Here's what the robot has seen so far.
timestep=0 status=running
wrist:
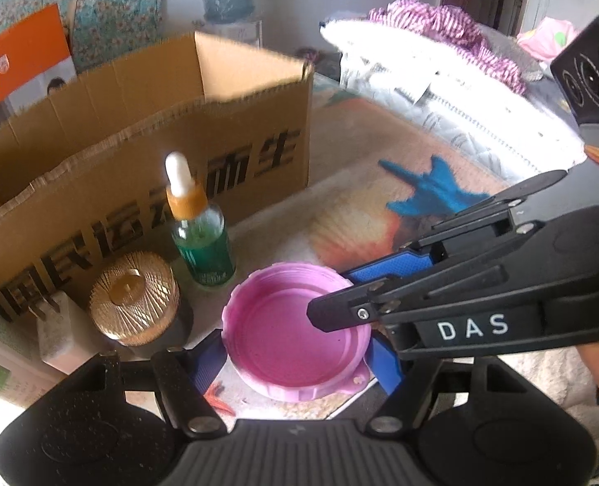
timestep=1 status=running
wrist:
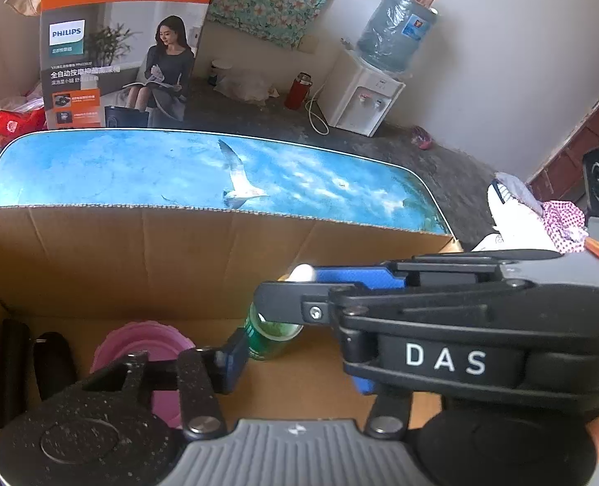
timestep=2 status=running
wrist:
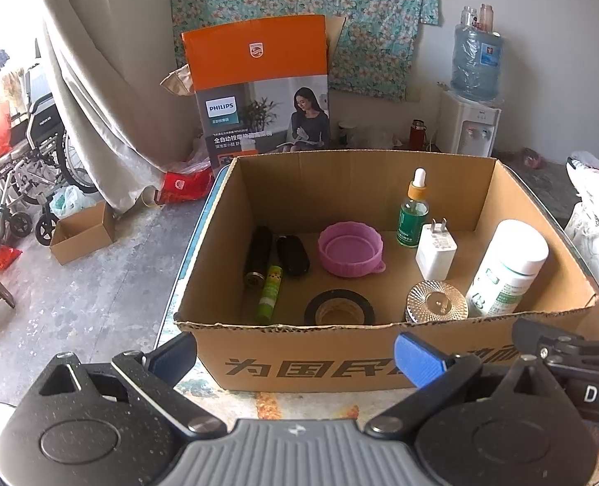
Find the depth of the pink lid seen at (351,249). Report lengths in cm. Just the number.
36.1

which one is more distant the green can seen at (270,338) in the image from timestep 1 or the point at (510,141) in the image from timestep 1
point at (510,141) in the image from timestep 1

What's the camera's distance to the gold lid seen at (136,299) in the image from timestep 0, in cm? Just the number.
15.3

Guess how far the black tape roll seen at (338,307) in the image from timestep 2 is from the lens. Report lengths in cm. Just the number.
29.8

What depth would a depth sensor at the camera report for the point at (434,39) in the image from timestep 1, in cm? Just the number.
127.7

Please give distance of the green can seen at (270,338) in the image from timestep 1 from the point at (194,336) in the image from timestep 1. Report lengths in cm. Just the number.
6.5

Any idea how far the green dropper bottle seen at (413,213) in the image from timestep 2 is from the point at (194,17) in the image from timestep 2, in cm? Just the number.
167.3

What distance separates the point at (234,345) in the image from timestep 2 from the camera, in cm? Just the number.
18.5

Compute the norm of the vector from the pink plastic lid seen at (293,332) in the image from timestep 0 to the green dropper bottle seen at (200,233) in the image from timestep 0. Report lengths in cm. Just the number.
7.6

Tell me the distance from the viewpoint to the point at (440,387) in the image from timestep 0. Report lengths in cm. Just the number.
8.0

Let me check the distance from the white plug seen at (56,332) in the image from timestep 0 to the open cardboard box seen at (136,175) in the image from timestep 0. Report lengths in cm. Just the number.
10.5

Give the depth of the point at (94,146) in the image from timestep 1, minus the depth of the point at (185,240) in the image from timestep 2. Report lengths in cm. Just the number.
-88.4

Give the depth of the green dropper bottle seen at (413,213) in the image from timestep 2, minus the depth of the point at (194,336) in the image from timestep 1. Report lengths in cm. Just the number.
13.5

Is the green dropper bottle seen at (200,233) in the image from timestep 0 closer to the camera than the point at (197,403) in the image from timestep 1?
No

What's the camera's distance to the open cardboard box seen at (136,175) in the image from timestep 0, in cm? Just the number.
15.6

